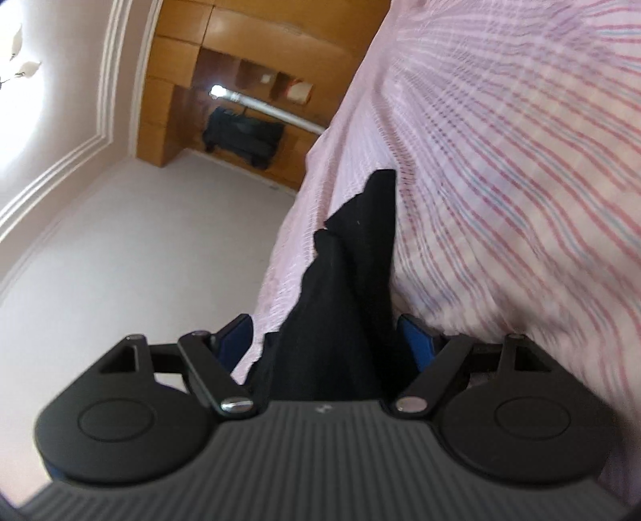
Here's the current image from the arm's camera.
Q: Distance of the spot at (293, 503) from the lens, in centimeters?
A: The depth is 4 centimeters.
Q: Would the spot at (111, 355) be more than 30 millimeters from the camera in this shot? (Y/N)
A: Y
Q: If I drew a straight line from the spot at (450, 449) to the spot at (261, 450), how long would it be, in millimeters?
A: roughly 36 millimeters
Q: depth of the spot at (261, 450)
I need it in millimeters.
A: Somewhere near 46 millimeters.
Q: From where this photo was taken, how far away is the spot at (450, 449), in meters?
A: Looks like 0.04 meters.
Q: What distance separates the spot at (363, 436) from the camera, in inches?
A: About 2 inches from the camera.
